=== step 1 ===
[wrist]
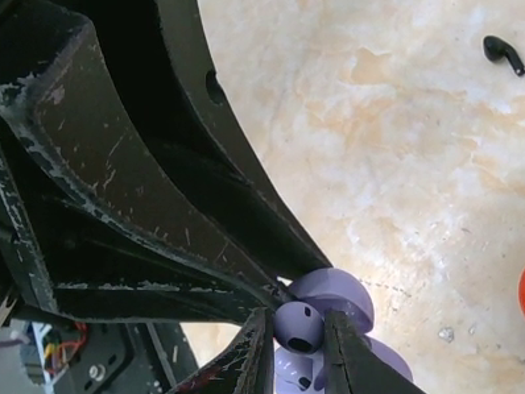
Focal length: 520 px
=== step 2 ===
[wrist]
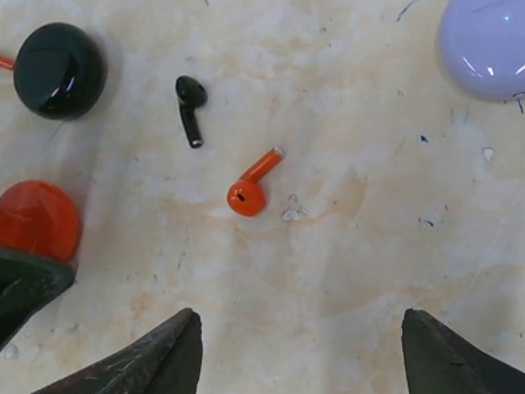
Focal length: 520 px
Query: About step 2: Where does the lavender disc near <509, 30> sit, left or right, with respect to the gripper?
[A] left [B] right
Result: [B] right
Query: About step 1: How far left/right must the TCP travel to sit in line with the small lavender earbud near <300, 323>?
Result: 0.1cm to the left.
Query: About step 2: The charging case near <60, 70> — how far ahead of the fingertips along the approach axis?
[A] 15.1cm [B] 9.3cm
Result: [A] 15.1cm
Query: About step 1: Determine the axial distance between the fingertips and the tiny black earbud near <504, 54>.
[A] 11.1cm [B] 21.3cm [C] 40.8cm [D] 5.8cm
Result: [B] 21.3cm
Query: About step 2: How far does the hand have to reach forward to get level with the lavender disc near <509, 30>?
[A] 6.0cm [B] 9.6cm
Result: [B] 9.6cm
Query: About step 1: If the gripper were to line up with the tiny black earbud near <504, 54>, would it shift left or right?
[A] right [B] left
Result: [A] right
